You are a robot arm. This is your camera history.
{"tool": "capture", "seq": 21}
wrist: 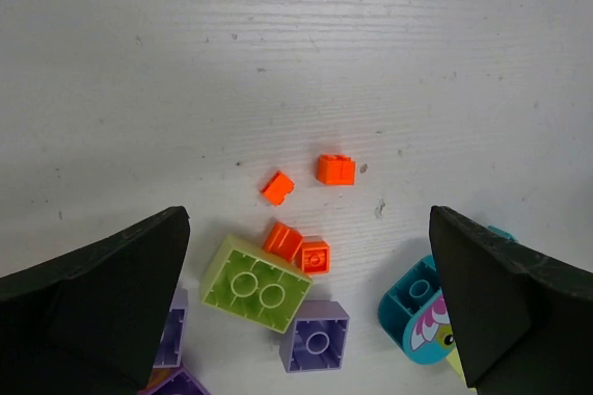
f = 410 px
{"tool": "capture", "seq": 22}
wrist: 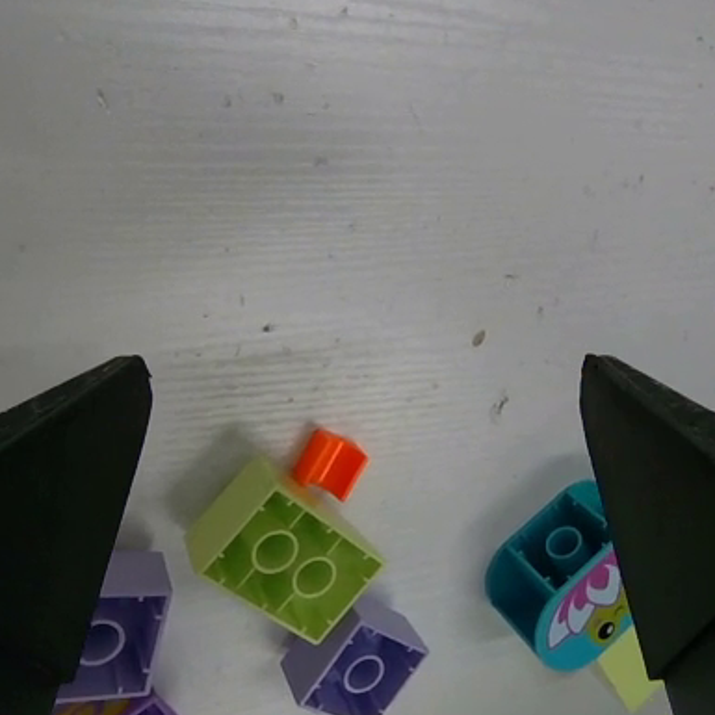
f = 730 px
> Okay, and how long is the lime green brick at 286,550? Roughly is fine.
~5 cm
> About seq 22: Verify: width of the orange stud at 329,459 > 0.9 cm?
yes
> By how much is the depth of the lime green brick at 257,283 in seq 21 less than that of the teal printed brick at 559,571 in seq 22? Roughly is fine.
5 cm
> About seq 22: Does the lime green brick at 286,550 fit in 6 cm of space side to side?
yes
